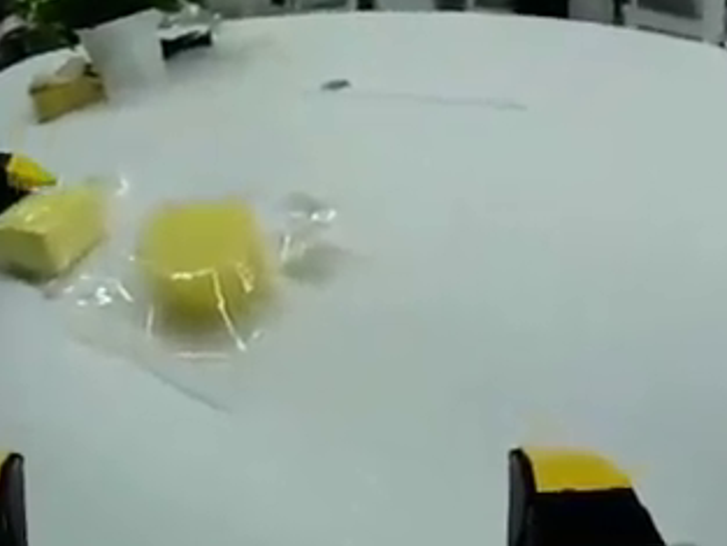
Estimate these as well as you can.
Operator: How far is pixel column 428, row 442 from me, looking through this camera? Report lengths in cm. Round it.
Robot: Around 21 cm.
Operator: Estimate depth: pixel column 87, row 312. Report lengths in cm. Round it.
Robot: Around 29 cm.
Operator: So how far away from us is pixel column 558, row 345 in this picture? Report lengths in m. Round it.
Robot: Around 0.25 m.
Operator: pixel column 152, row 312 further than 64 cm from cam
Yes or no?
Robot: No.
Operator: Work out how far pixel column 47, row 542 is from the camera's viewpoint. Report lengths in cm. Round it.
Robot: Around 16 cm.
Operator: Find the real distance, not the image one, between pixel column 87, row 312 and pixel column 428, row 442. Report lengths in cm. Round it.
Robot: Around 23 cm.
